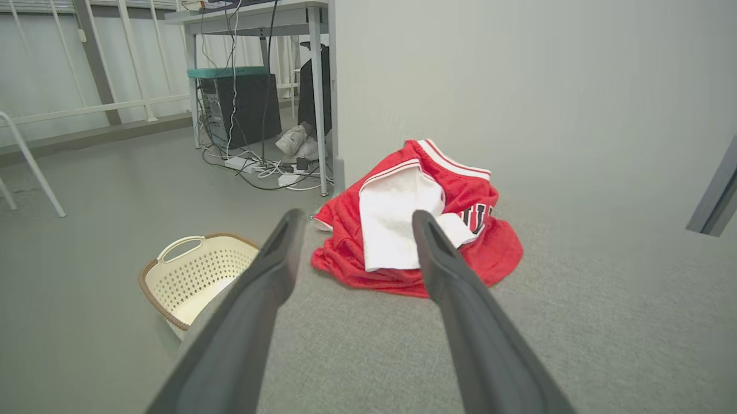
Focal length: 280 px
Operator: Measure the jersey at (489, 252) to the spot at pixel (90, 42), straight line.
Robot: Roughly 285.9 cm.
Operator: How far does the jersey at (489, 252) lie from the point of view of this shot?
Robot: The camera is 32.2 cm from the jersey at (489, 252).
Operator: Out of the spot at pixel (351, 309) and the spot at pixel (73, 338), which is closer in?
Robot: It's the spot at pixel (351, 309).
Operator: What's the depth to the spot at pixel (110, 399)?
Robot: Around 58.8 cm.
Operator: How far does the camera sit from the spot at pixel (98, 20)?
Robot: That's 185.9 cm.
Operator: Figure out whether the spot at pixel (323, 262) or the spot at pixel (90, 42) is nearer the camera.
Robot: The spot at pixel (323, 262) is closest.
Operator: Along the viewing direction, how far away is the spot at pixel (455, 146)?
Robot: The camera is 82.7 cm from the spot at pixel (455, 146).
